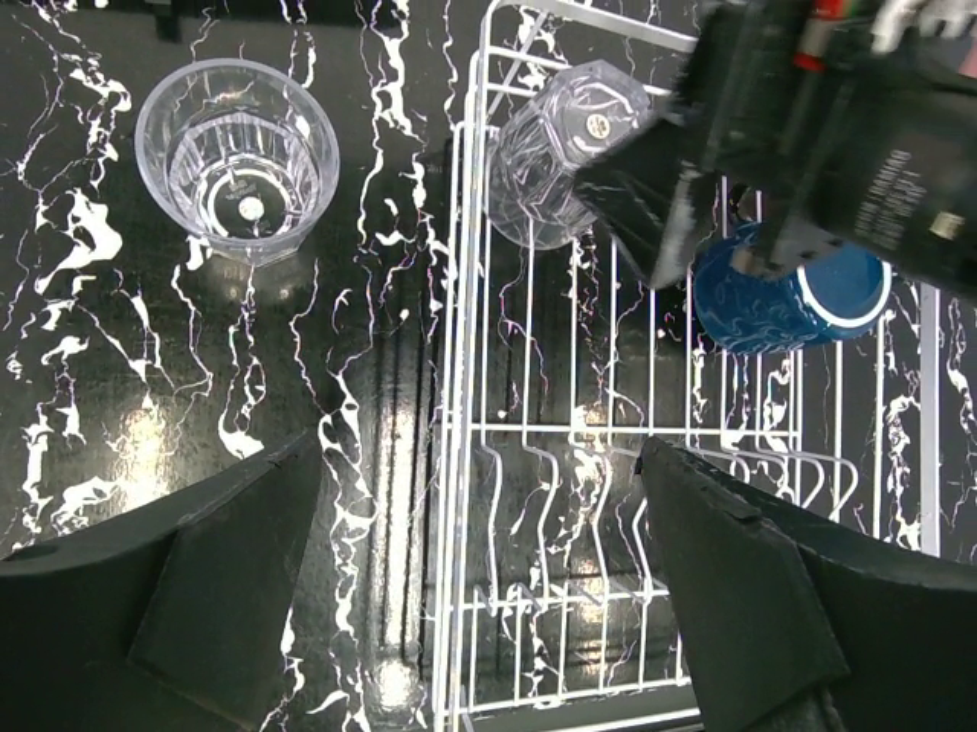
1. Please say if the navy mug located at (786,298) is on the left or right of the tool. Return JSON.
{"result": "right"}
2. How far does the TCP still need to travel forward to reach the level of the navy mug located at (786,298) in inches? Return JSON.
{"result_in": 6.9}
